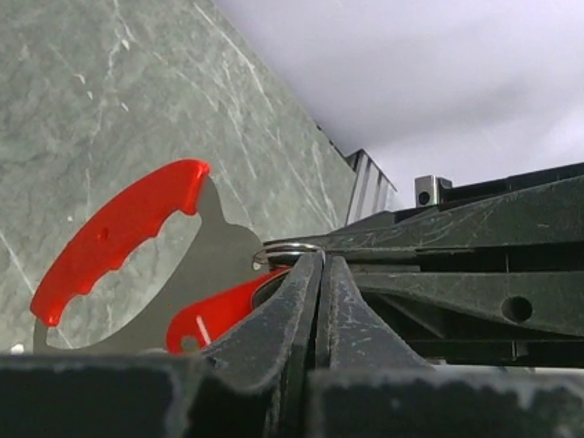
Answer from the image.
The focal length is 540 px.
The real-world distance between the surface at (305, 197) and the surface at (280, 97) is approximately 14.9 centimeters.
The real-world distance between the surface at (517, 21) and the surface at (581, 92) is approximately 14.0 centimeters.
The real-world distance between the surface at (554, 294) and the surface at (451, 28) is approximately 60.1 centimeters.
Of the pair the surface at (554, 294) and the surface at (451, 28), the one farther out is the surface at (451, 28).
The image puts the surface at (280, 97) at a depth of 69.8 centimeters.
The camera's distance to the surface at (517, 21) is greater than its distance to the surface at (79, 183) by 25.1 centimeters.
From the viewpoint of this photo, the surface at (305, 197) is 63.7 centimeters away.
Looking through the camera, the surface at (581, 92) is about 69.4 centimeters away.
